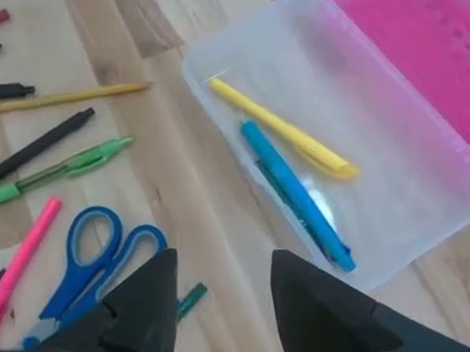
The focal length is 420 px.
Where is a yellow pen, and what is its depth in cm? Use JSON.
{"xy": [278, 126], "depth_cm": 32.5}
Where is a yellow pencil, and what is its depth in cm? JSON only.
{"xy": [41, 102], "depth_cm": 35.3}
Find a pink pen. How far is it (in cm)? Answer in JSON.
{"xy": [10, 272], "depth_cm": 30.3}
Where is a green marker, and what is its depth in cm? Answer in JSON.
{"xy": [50, 171], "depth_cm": 32.8}
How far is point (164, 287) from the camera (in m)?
0.08
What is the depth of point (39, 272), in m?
0.31
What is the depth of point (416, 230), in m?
0.30
